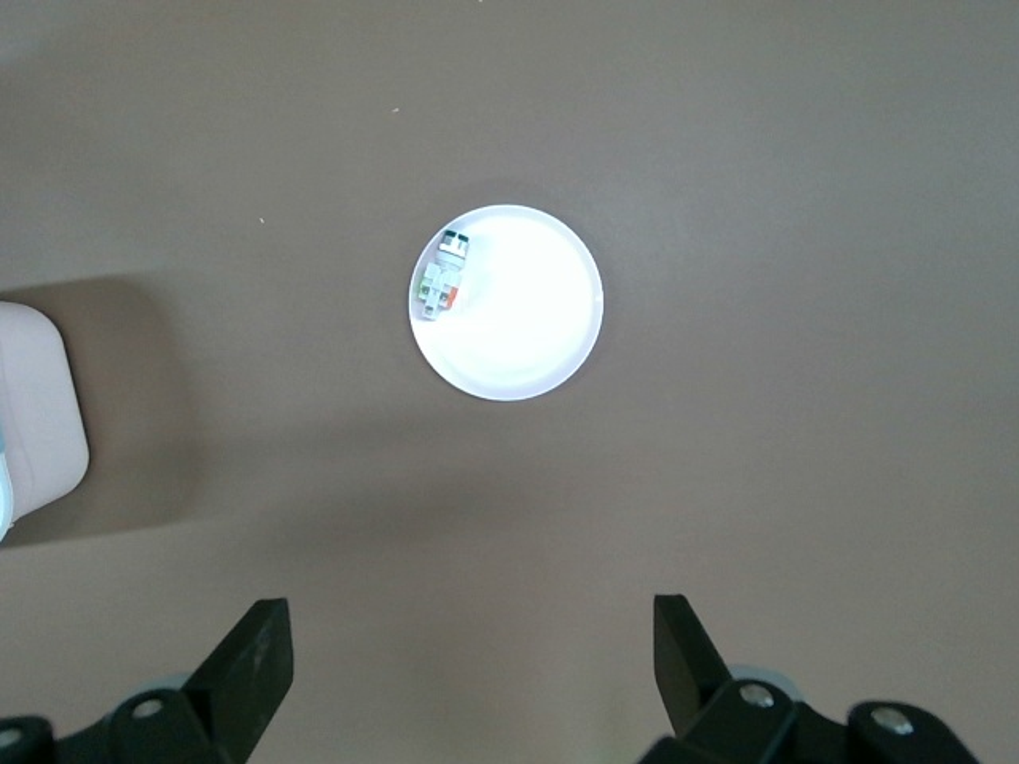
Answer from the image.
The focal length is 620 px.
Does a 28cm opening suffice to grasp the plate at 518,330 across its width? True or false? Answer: true
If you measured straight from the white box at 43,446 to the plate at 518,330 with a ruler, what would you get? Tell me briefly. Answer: Around 44.2cm, point to point.
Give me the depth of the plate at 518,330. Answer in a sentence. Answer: It's about 60.2cm away.
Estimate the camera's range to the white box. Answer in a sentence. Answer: I'd estimate 54.6cm.
